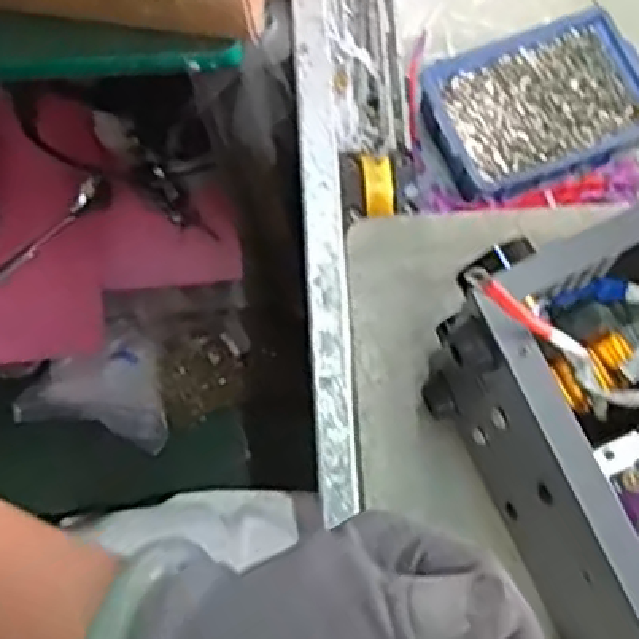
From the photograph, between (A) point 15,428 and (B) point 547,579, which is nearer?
(B) point 547,579

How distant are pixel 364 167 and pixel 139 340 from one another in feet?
2.49

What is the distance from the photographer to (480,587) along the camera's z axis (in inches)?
11.49

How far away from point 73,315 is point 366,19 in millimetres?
510

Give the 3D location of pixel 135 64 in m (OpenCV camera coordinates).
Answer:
(-0.116, -0.162, 0.567)

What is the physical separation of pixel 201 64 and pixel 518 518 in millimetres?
338

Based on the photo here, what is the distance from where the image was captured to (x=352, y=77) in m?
0.61

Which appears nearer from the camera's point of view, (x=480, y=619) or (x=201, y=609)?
(x=480, y=619)

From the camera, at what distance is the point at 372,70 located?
60.7 centimetres

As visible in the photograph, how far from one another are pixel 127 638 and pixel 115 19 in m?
0.37

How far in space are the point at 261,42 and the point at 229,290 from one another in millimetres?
617

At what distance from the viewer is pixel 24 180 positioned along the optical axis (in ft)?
2.99

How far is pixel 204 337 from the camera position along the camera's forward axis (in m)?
1.19

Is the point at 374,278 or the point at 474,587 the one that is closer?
the point at 474,587

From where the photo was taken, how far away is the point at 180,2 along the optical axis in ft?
1.72

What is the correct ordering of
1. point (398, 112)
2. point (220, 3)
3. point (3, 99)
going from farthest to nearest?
point (3, 99)
point (398, 112)
point (220, 3)

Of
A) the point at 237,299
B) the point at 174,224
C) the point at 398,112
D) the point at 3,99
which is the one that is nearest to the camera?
the point at 398,112

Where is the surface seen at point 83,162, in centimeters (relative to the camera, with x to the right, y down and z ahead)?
(-22.9, -15.3, 88.1)

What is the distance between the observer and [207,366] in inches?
48.26

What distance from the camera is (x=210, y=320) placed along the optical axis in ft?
3.84

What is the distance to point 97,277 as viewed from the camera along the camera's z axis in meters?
0.97

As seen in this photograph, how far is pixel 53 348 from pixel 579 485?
73.6cm

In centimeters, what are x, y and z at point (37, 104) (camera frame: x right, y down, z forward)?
(-25.8, -19.8, 82.9)
